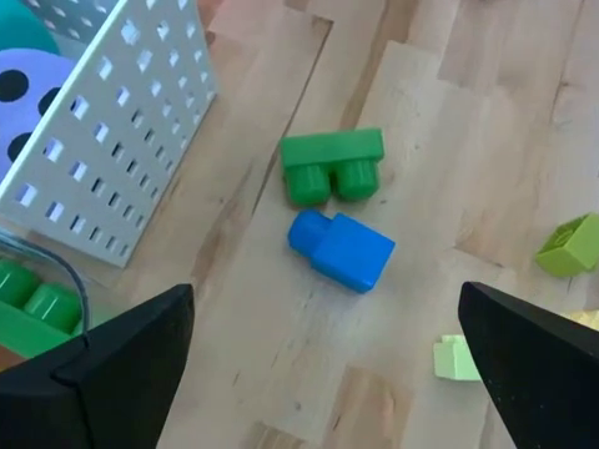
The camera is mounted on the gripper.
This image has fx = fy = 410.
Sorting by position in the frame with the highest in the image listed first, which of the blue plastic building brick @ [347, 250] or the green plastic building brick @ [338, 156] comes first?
the green plastic building brick

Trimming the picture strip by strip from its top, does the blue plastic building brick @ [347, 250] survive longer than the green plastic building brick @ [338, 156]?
yes

